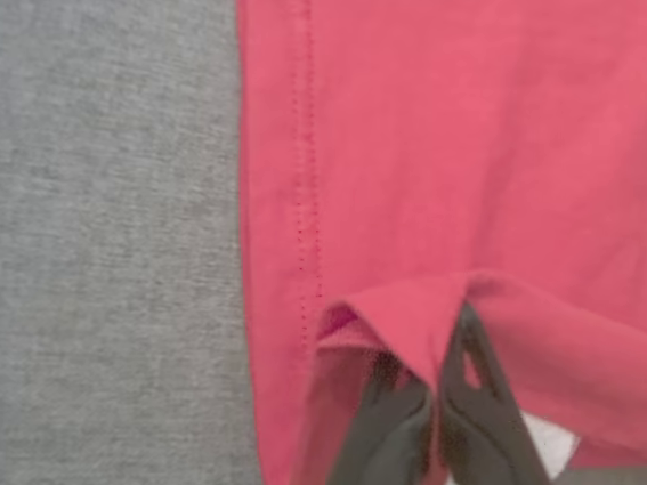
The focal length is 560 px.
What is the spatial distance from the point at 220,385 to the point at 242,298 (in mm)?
20

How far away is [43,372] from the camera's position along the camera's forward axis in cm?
12.1

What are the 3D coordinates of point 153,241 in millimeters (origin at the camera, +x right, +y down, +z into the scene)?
(-36, 0, 132)

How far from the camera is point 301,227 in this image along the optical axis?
13.9cm

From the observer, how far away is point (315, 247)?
0.452 ft

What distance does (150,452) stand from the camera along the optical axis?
0.123 m

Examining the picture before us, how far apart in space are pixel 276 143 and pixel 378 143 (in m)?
0.027

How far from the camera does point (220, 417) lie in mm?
128

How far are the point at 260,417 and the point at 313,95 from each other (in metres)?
0.080

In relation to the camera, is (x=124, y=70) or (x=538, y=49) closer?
(x=124, y=70)

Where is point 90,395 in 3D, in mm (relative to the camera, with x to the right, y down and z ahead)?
(-47, 31, 123)

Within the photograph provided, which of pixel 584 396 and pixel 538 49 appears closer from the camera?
pixel 584 396

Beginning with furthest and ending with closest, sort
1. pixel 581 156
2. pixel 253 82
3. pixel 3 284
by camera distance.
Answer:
1. pixel 581 156
2. pixel 253 82
3. pixel 3 284

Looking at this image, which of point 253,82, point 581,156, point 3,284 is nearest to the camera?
point 3,284

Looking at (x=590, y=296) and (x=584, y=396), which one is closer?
(x=584, y=396)

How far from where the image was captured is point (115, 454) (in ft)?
0.400

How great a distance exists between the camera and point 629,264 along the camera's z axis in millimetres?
165

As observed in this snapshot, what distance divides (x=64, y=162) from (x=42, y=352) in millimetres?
40

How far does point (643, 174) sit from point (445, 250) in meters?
0.082

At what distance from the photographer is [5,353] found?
12.0 cm

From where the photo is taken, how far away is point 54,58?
0.135 m

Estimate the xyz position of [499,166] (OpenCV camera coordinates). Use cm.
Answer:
(5.1, -2.3, 15.8)

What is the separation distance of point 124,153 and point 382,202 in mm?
60
